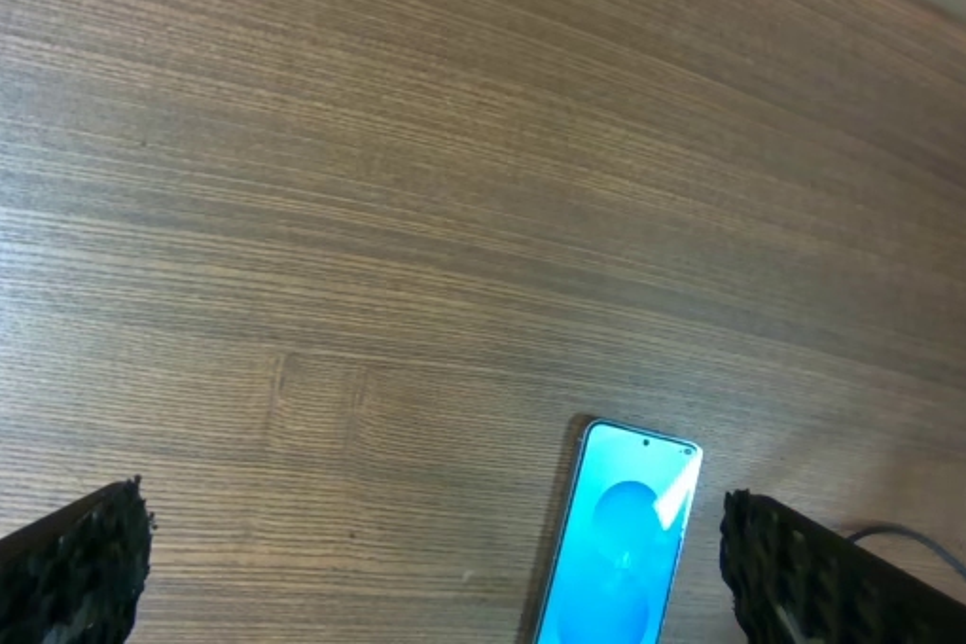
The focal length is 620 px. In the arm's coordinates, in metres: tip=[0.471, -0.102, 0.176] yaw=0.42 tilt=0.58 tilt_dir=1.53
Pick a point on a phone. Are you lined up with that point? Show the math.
Phone: pixel (639, 465)
Going straight down, the gripper lands at: (324, 401)
Error right in the picture ≈ 0.159 m
Error up in the picture ≈ -0.034 m
Picture right, in the arm's axes = (cos(yaw), sin(yaw)) = (cos(0.42), sin(0.42)) = (0.913, 0.408)
Picture up, in the arm's axes = (-sin(yaw), cos(yaw)) = (-0.408, 0.913)
Move = error right × picture right + error up × picture up = 0.159 × (0.913, 0.408) + (-0.034) × (-0.408, 0.913) = (0.159, 0.034) m
Target = tip + move = (0.471, -0.102) + (0.159, 0.034) = (0.630, -0.068) m
Length of the move = √(0.159² + 0.034²) = 0.163 m
Lined up (within 0.02 m)? 0.163 ≥ 0.02, so no
